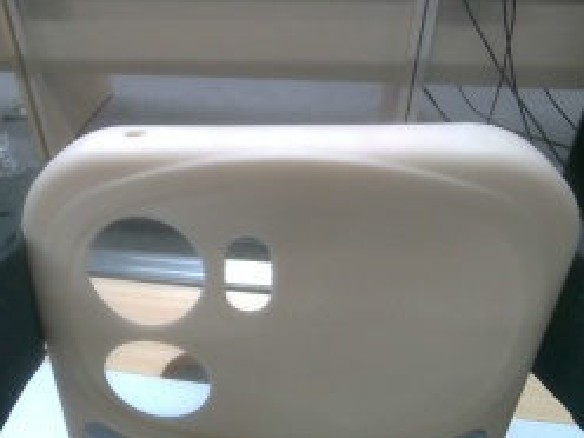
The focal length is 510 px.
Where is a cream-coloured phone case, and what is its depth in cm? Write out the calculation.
Position in the image: (304, 290)
Endpoints: (38, 295), (556, 295)
Span in pixels = 556 − 38 = 518 px
Actual span ≈ 7.8 cm
Distance = focal length × actual span ÷ span in pixels = 510 × 7.8 ÷ 518 = 7.7 cm
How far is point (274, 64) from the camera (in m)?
1.50
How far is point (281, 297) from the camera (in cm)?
7.6
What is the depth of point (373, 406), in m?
0.08
